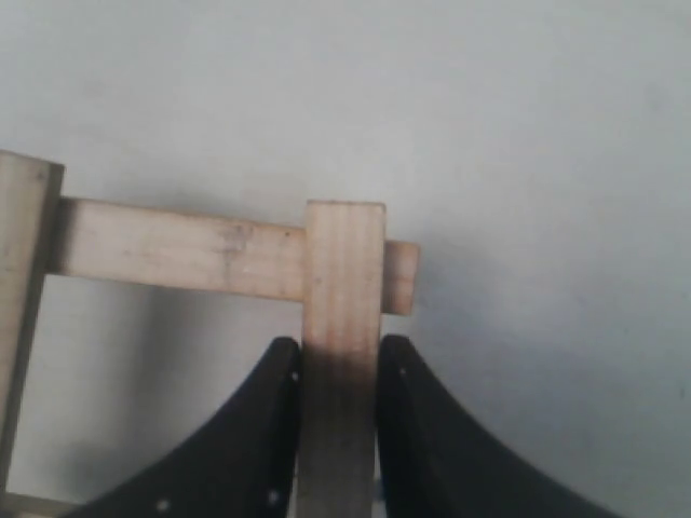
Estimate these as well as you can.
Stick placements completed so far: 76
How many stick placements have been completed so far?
76 stick placements
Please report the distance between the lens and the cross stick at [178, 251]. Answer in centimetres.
10.7 cm or so.
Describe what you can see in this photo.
Several flat, pale wooden sticks are arranged over a plain greyish-white surface, some of them crossing each other. Two dark gripper fingers reach in from the bottom, one on each side of an upright stick. The picture is a little blurry, with soft shadows on the surface.
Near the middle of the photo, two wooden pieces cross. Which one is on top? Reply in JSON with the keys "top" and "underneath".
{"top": "the upright wooden stick", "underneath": "the sideways wooden stick"}
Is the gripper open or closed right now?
The gripper is closed around a wooden stick, with its fingers held slightly apart by it.
